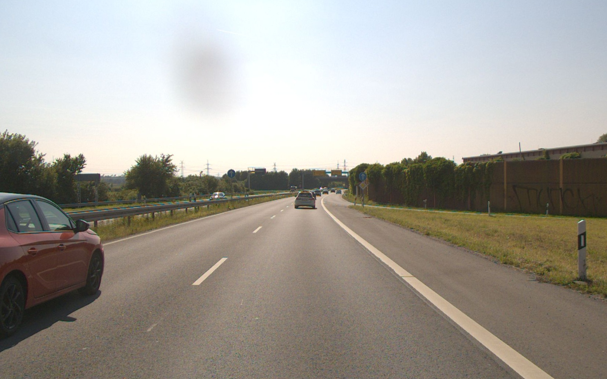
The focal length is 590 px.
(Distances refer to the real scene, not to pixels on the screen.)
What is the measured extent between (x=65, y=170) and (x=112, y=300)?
7112 centimetres

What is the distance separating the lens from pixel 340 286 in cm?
953

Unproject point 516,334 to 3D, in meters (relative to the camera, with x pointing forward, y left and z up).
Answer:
(6.40, -2.32, -1.50)

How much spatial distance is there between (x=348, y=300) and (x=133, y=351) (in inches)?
136

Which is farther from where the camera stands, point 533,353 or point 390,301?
point 390,301

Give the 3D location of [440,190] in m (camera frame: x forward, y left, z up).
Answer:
(63.12, -14.70, -0.09)

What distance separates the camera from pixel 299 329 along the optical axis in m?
6.57

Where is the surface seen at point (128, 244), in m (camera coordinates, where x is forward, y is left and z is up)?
(16.45, 4.85, -1.44)

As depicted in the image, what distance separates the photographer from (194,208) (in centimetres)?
3800

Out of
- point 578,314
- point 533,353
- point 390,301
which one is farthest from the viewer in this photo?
point 390,301

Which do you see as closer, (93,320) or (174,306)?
(93,320)

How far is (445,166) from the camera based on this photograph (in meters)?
61.6

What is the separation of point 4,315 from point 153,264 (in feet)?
20.1

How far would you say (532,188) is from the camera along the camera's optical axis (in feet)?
169

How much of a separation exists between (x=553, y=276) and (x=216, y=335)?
7059 millimetres

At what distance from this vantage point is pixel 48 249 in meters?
6.96

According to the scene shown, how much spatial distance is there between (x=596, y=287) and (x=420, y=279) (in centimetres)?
280

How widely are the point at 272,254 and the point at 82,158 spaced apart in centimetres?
6814

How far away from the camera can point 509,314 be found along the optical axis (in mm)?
7509

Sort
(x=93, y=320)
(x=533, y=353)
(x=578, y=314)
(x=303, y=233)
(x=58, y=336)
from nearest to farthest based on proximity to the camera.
(x=533, y=353) → (x=58, y=336) → (x=93, y=320) → (x=578, y=314) → (x=303, y=233)

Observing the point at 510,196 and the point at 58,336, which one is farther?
the point at 510,196

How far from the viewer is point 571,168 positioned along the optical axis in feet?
161

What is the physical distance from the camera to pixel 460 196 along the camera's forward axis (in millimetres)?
59843
